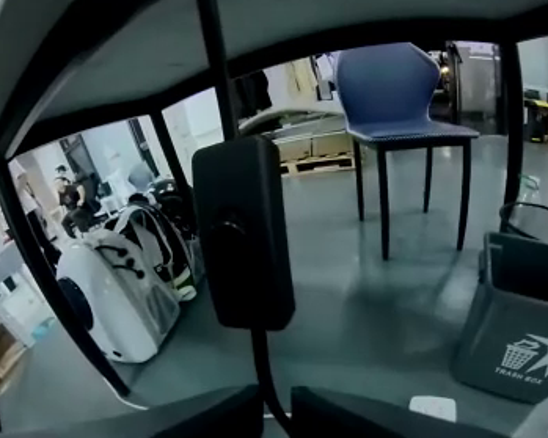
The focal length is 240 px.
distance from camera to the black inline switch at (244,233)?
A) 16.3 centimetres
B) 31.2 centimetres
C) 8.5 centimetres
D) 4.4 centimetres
C) 8.5 centimetres
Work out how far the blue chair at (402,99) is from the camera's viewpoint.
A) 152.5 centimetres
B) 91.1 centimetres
B) 91.1 centimetres
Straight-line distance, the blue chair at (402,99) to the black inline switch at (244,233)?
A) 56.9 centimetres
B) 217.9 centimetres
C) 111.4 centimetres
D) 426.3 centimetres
C) 111.4 centimetres
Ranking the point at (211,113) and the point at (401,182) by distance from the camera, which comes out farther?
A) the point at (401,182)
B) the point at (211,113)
B) the point at (211,113)
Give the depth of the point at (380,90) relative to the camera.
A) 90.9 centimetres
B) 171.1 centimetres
A) 90.9 centimetres
